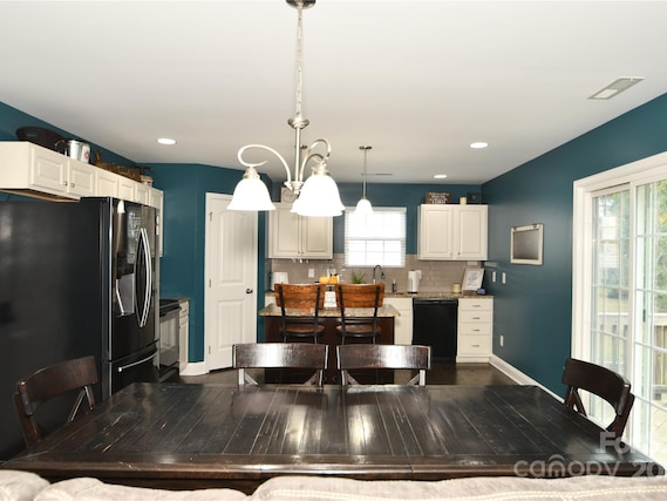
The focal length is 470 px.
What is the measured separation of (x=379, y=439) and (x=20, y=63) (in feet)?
8.70

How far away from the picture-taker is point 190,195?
546cm

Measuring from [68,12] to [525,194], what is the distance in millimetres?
4586

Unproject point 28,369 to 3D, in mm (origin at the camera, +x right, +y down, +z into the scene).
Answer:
(-1996, 776, 3121)

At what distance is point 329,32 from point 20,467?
201 cm

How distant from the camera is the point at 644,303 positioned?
3155 millimetres

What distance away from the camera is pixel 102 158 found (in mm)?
4723

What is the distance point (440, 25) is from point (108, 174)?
10.2ft

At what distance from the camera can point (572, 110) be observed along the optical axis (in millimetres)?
3220

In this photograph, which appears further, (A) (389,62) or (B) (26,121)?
(B) (26,121)

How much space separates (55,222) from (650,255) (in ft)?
13.0

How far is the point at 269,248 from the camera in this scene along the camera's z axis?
6.50m

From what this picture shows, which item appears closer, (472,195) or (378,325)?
(378,325)

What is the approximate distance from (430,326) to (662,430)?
3.30 m

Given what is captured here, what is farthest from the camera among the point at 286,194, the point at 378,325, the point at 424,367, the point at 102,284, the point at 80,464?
the point at 286,194

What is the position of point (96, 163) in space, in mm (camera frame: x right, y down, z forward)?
(-1961, -720, 3933)

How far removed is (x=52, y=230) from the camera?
312cm

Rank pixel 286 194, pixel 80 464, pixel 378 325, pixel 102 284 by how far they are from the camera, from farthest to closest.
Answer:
1. pixel 286 194
2. pixel 378 325
3. pixel 102 284
4. pixel 80 464

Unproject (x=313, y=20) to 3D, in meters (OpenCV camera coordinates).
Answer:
(-0.08, -0.99, 2.02)

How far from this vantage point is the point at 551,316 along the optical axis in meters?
4.47

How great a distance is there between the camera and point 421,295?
20.4 ft

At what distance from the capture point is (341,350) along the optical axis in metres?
2.45

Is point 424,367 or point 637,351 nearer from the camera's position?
point 424,367
